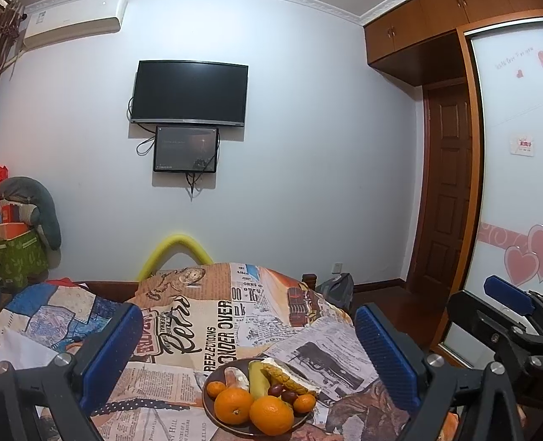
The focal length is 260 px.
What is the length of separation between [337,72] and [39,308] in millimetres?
2387

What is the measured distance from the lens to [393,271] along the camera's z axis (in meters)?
2.367

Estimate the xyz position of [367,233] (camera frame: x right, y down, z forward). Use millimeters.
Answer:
(839, 106, 2143)

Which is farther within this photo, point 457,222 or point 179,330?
point 457,222

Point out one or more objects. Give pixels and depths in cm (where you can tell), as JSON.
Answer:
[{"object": "green storage box", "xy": [20, 255]}, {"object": "banana", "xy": [257, 378], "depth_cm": 38.9}, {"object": "newspaper-print cloth", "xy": [174, 435], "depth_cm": 25.8}]

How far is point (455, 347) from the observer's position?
1.105 metres

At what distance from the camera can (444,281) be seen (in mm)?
1864

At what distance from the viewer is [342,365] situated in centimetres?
49.0

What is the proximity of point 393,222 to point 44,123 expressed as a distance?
2.992 metres

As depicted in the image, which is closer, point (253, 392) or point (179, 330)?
point (253, 392)

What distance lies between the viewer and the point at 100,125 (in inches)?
51.85

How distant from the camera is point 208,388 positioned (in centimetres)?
36.0

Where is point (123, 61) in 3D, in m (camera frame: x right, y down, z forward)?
(-0.965, -1.099, 1.277)

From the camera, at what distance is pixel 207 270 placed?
87.5 cm

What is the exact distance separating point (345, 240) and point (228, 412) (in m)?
1.904

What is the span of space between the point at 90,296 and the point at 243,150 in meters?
1.264

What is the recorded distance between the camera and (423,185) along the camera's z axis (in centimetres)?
213.6

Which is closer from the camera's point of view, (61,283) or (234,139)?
(61,283)
